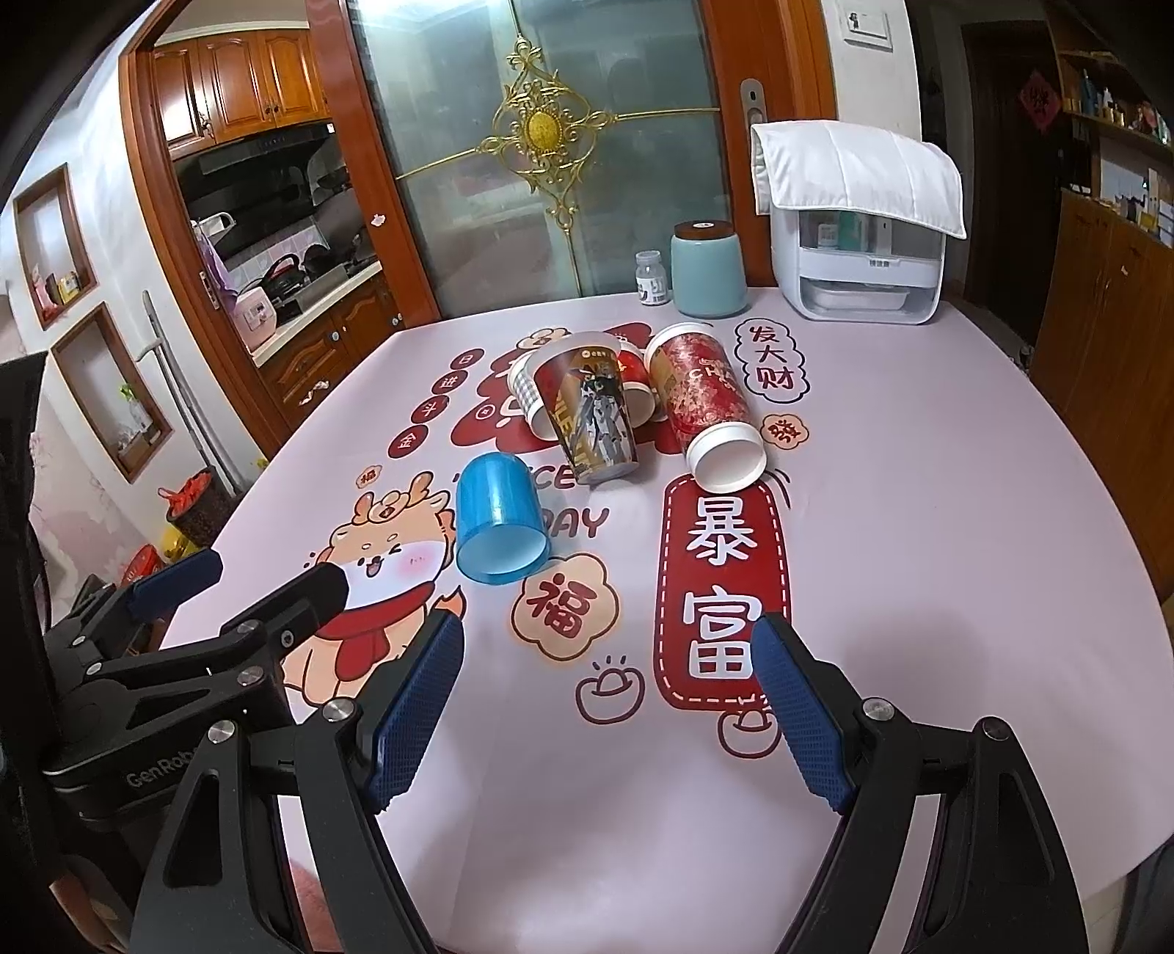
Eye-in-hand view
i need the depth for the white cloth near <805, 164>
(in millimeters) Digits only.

401

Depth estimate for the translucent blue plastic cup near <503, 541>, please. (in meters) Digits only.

0.333

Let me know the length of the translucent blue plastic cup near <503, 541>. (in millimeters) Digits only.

108

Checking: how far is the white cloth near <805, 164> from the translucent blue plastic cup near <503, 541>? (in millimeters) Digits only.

559

